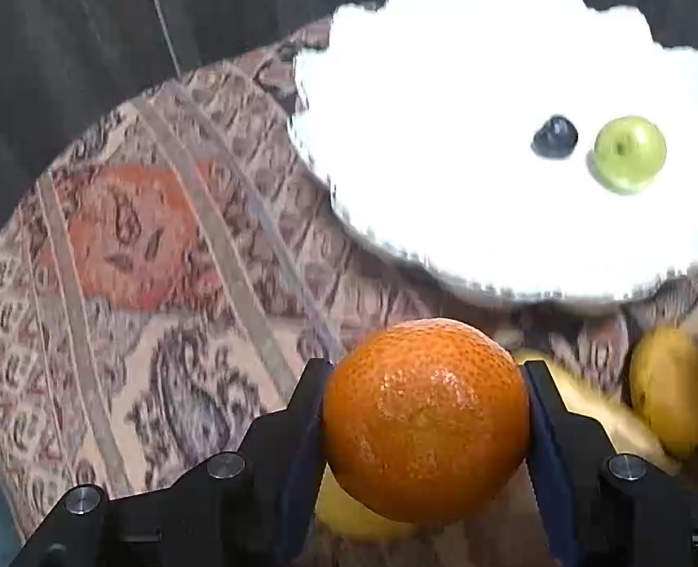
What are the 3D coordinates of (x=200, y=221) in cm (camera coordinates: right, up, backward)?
(-9.6, 3.8, -31.0)

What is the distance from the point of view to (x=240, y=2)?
41.3 centimetres

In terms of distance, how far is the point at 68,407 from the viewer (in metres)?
0.249

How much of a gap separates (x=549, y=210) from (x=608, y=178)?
1.79 inches

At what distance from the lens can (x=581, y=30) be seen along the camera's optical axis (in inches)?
12.47

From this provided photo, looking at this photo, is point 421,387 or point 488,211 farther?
point 488,211

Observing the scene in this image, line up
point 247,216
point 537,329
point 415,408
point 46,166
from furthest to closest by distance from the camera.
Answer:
point 46,166 > point 247,216 > point 537,329 > point 415,408

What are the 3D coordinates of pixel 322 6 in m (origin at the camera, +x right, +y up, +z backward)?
(-0.035, 0.281, -0.459)

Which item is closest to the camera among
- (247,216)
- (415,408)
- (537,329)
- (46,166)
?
(415,408)

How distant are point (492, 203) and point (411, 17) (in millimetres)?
157

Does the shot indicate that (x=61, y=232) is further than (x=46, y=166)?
No

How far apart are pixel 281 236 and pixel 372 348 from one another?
20.7cm

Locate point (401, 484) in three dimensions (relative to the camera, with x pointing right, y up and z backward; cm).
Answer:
(0.9, -3.8, -8.9)

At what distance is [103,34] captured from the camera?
0.365m

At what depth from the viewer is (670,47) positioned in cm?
39.8

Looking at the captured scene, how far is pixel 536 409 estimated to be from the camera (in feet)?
0.314

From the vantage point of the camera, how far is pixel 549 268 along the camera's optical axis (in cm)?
26.2

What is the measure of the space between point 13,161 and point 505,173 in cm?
44.7

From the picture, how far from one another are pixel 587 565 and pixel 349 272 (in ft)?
0.754

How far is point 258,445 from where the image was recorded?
0.299ft

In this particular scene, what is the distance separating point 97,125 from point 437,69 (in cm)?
28.5

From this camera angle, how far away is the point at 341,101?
29.5cm
